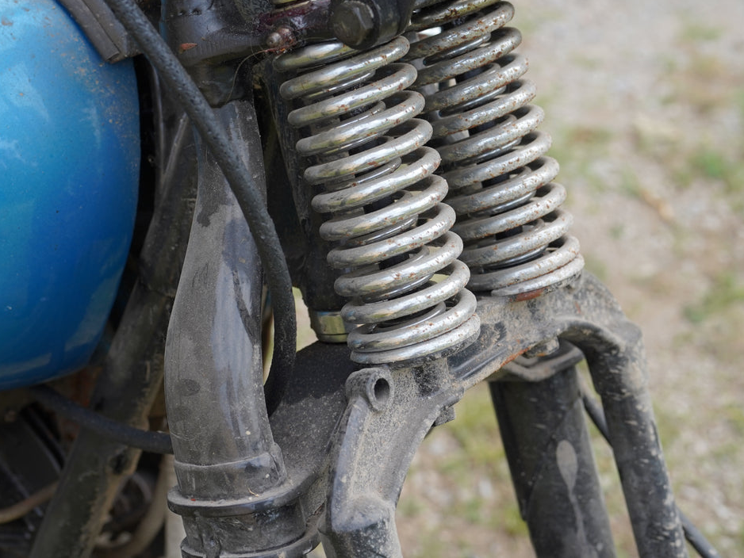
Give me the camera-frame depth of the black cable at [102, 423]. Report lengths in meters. 0.760
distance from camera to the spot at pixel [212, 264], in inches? 26.0
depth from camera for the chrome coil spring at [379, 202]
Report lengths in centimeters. 65.1
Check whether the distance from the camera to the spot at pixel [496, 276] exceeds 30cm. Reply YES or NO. YES
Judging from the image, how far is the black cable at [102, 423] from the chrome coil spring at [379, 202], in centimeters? 20.1
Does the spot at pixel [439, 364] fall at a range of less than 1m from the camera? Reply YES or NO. YES
